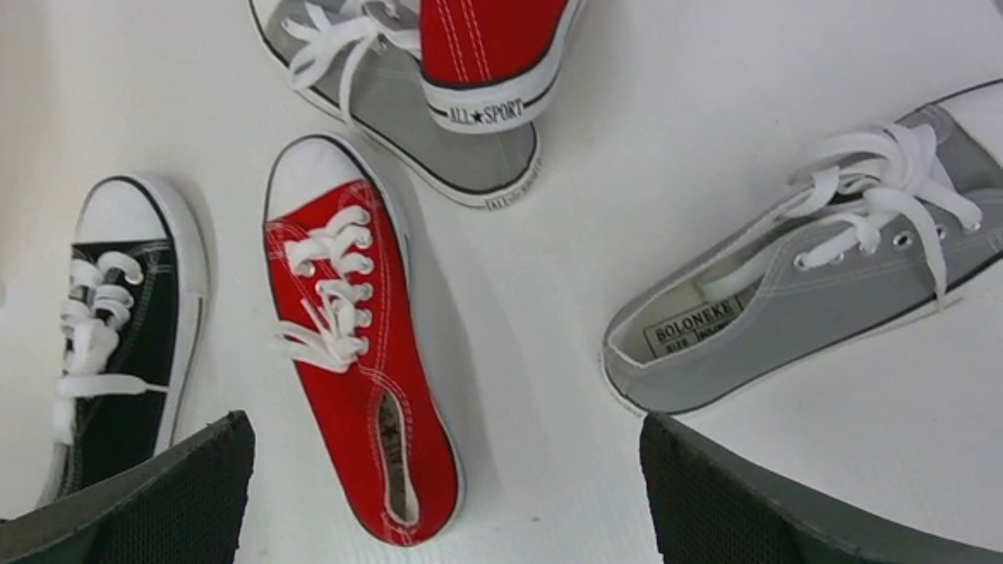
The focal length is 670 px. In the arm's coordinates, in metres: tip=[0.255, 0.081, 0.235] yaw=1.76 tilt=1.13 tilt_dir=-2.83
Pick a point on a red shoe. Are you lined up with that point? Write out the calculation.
Red shoe: pixel (335, 230)
Where the gripper would land if lowered vertically: (557, 473)
Gap right in the image ~ -0.111 m
Gap up in the image ~ 0.134 m
Image right, in the arm's axes = (cos(yaw), sin(yaw)) = (cos(1.76), sin(1.76)) = (-0.188, 0.982)
Image up, in the arm's axes = (-sin(yaw), cos(yaw)) = (-0.982, -0.188)
Move = gap right * image right + gap up * image up = -0.111 * (-0.188, 0.982) + 0.134 * (-0.982, -0.188) = (-0.111, -0.134) m
Goal = tip + move = (0.255, 0.081) + (-0.111, -0.134) = (0.144, -0.053) m
Length of the move = sqrt((-0.111)**2 + (-0.134)**2) = 0.174 m
Lined up (within 0.02 m)? 0.174 >= 0.02, so no
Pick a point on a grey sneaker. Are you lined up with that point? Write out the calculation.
Grey sneaker: pixel (887, 227)
Where the gripper would land if lowered vertically: (557, 473)
Gap right in the image ~ 0.154 m
Gap up in the image ~ 0.098 m
Image right, in the arm's axes = (cos(yaw), sin(yaw)) = (cos(1.76), sin(1.76)) = (-0.188, 0.982)
Image up, in the arm's axes = (-sin(yaw), cos(yaw)) = (-0.982, -0.188)
Move = gap right * image right + gap up * image up = 0.154 * (-0.188, 0.982) + 0.098 * (-0.982, -0.188) = (-0.125, 0.133) m
Goal = tip + move = (0.255, 0.081) + (-0.125, 0.133) = (0.130, 0.214) m
Length of the move = sqrt((-0.125)**2 + 0.133**2) = 0.183 m
Lined up (within 0.02 m)? 0.183 >= 0.02, so no
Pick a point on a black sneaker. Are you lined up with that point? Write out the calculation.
Black sneaker: pixel (132, 312)
Where the gripper would land if lowered vertically: (557, 473)
Gap right in the image ~ -0.248 m
Gap up in the image ~ 0.100 m
Image right, in the arm's axes = (cos(yaw), sin(yaw)) = (cos(1.76), sin(1.76)) = (-0.188, 0.982)
Image up, in the arm's axes = (-sin(yaw), cos(yaw)) = (-0.982, -0.188)
Move = gap right * image right + gap up * image up = -0.248 * (-0.188, 0.982) + 0.100 * (-0.982, -0.188) = (-0.052, -0.262) m
Goal = tip + move = (0.255, 0.081) + (-0.052, -0.262) = (0.203, -0.181) m
Length of the move = sqrt((-0.052)**2 + (-0.262)**2) = 0.267 m
Lined up (within 0.02 m)? 0.267 >= 0.02, so no
